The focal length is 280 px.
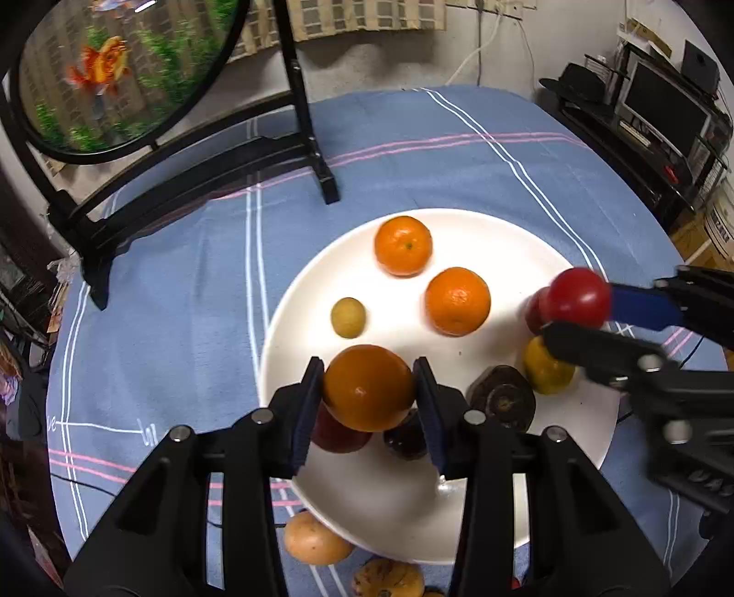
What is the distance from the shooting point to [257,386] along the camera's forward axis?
19.0 centimetres

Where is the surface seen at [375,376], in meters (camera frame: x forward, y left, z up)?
(0.100, -0.003, -0.031)

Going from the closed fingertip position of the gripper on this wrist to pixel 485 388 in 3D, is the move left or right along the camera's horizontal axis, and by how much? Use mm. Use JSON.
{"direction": "right", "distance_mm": 73}

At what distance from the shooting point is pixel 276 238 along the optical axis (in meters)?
0.268

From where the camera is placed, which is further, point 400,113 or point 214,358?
point 400,113

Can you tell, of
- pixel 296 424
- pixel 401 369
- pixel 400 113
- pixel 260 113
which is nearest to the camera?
pixel 296 424

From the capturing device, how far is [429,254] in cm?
20.3

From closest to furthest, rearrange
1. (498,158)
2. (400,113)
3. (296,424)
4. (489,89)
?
(296,424)
(498,158)
(400,113)
(489,89)

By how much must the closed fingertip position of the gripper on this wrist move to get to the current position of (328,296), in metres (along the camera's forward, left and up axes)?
(0.073, 0.028, 0.031)

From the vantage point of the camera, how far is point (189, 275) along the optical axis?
24.7cm

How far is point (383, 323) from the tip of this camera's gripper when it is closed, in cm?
7.6

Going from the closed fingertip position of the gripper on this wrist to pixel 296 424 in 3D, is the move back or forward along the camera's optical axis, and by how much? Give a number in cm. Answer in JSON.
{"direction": "back", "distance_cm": 5.5}

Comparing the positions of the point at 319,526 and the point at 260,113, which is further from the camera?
the point at 260,113

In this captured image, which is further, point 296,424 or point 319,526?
point 319,526

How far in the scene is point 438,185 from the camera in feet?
0.903

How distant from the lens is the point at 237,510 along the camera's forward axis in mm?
41

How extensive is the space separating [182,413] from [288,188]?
0.263m

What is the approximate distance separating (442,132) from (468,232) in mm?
189

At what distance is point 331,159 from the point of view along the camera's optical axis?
1.055 feet

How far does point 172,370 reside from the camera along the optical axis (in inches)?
7.75

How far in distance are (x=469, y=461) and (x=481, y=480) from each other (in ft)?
0.039

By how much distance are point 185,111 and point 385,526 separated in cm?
38.3

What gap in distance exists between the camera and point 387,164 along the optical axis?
0.301 metres

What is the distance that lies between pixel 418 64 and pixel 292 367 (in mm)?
1017

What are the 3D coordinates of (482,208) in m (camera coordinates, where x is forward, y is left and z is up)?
(0.253, -0.114, 0.082)

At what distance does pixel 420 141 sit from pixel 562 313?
0.978 ft

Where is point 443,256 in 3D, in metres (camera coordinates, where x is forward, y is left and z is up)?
(0.223, -0.062, 0.028)
